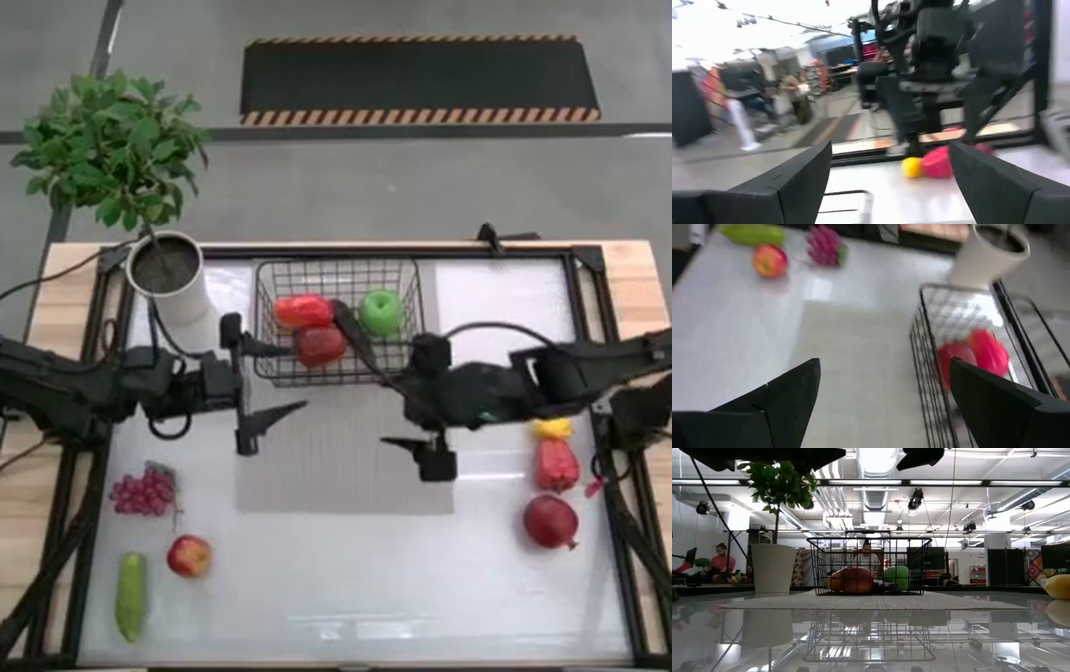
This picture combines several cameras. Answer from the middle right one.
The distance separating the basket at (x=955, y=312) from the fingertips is 41.5 centimeters.
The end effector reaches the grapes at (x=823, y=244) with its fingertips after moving 11.2 centimeters to the left, 8.4 centimeters up and 37.5 centimeters forward.
